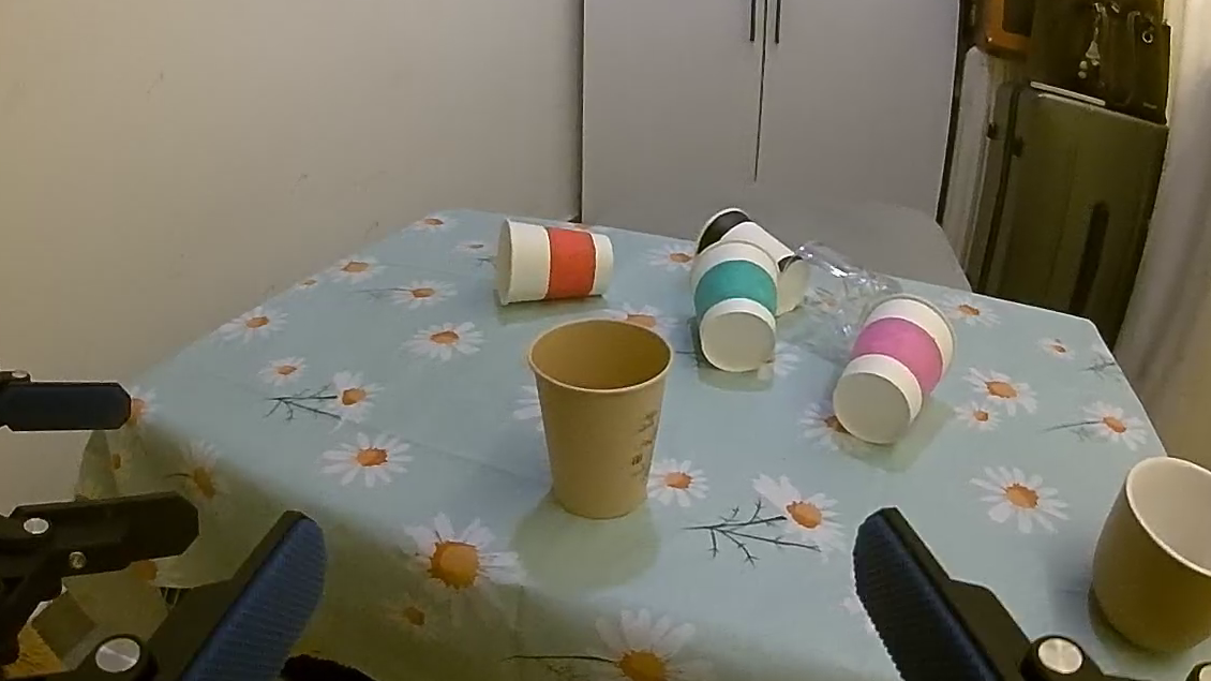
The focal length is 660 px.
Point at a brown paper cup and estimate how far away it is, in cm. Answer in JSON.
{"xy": [595, 368], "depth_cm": 34.7}
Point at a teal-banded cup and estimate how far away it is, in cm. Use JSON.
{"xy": [732, 277], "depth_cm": 47.5}
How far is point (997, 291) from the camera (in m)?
1.101
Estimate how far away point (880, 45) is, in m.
1.393
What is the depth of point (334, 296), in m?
0.585
